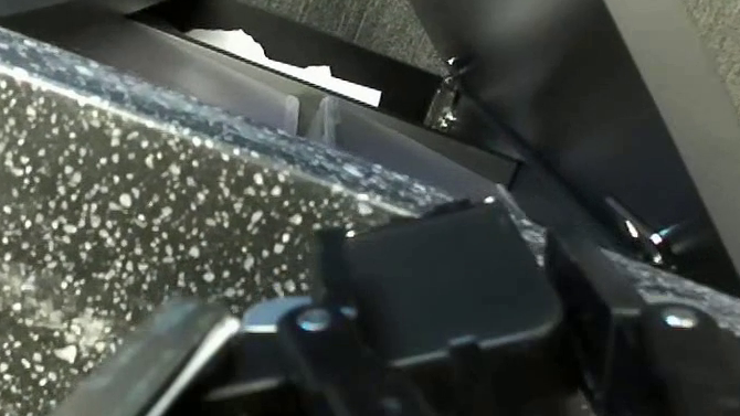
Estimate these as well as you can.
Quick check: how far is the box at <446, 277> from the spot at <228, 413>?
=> 4.7 centimetres
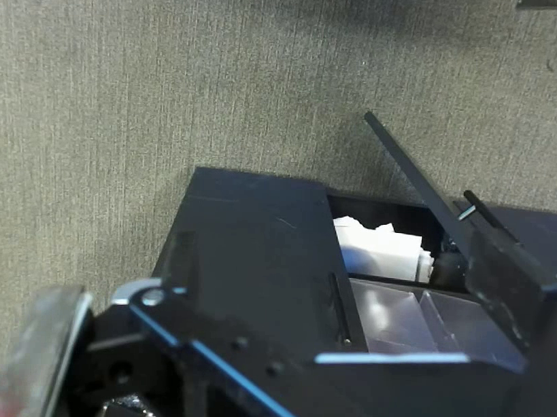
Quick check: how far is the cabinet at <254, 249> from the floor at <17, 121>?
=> 77.5 centimetres
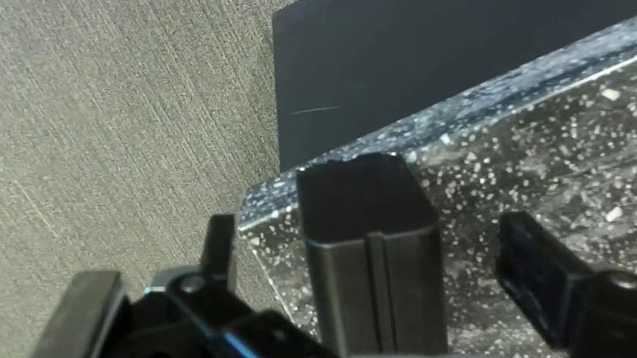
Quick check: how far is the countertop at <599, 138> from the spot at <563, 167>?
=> 1.5 centimetres
